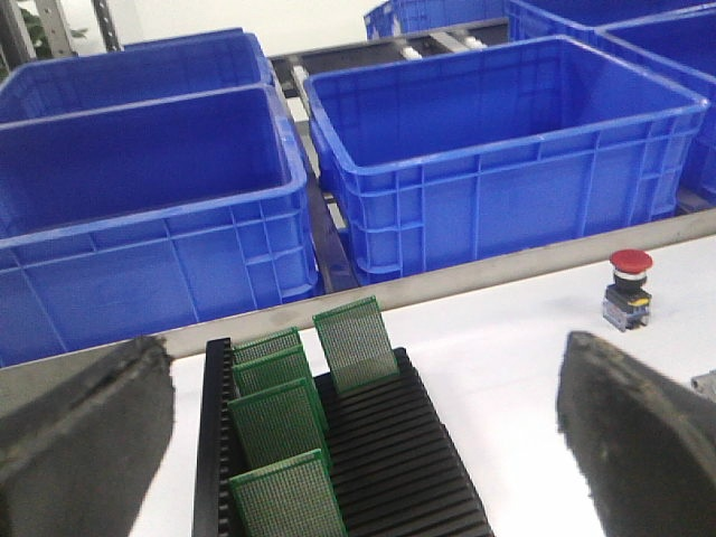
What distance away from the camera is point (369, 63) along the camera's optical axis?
1437 millimetres

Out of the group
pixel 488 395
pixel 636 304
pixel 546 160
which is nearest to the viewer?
pixel 488 395

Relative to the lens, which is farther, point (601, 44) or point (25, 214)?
point (601, 44)

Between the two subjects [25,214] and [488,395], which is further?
[25,214]

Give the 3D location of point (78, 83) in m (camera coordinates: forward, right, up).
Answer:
(1.011, -0.512, 0.293)

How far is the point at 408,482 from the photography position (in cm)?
39.8

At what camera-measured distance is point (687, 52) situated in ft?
3.010

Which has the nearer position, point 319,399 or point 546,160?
point 319,399

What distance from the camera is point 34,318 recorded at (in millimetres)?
560

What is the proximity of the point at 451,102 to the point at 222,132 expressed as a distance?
0.355 m

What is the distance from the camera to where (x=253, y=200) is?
0.533 metres

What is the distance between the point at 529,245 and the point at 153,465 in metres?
0.625

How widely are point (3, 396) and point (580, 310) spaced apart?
0.627 m

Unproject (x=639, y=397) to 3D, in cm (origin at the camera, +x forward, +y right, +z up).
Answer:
(7.9, 4.0, -2.2)

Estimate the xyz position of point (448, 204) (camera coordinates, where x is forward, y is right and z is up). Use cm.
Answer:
(60.4, 9.8, 4.3)

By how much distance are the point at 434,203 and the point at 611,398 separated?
0.520m

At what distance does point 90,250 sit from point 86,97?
62.1 centimetres

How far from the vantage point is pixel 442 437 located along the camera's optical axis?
425 millimetres

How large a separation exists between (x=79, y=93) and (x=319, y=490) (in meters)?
0.935

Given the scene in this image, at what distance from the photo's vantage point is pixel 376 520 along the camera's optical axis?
378 millimetres

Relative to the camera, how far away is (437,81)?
84.1cm

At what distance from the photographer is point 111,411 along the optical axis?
82 millimetres

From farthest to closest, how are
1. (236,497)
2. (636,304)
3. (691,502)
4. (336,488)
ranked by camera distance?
(636,304) → (336,488) → (236,497) → (691,502)
